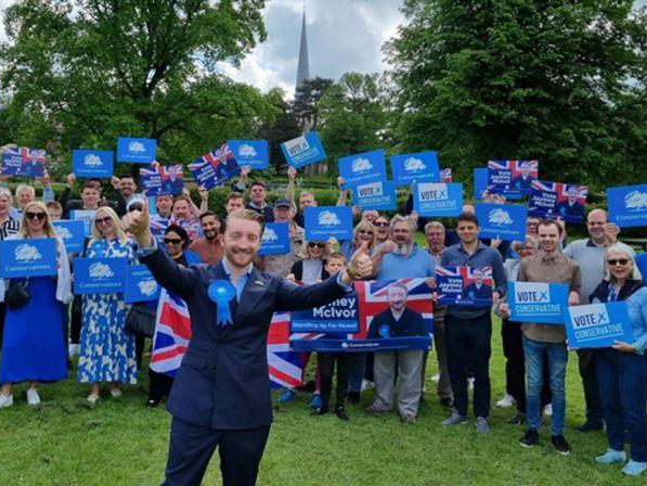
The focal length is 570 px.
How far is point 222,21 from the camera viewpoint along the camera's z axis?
26.4 m

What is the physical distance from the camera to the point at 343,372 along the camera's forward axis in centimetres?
676

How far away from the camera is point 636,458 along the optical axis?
209 inches

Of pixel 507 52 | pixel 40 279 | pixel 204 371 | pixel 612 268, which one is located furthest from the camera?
pixel 507 52

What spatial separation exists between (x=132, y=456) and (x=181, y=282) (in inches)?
118

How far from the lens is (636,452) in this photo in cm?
530

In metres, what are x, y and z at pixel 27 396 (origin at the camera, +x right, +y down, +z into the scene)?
(-3.42, 1.77, 6.55)

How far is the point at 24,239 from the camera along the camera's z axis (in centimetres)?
618

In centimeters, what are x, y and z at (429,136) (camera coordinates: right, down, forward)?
(507, -509, 2720)

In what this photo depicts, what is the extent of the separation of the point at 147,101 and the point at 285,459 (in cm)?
2406

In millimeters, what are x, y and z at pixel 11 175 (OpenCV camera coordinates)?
(-5003, -1085, 9079)

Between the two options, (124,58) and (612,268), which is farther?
(124,58)

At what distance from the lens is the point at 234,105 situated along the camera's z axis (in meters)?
26.9

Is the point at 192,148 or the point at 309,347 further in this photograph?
the point at 192,148

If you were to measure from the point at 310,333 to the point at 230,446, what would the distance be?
143 inches

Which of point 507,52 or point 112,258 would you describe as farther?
point 507,52

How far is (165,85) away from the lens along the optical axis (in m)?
28.3

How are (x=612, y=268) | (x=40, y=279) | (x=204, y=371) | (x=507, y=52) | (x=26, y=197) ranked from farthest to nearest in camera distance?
1. (x=507, y=52)
2. (x=26, y=197)
3. (x=40, y=279)
4. (x=612, y=268)
5. (x=204, y=371)

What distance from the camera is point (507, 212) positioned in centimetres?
703

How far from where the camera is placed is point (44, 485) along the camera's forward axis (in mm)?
4670

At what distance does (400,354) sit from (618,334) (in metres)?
2.38

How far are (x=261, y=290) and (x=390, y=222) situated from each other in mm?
3911

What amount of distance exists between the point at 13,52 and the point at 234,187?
64.4 ft
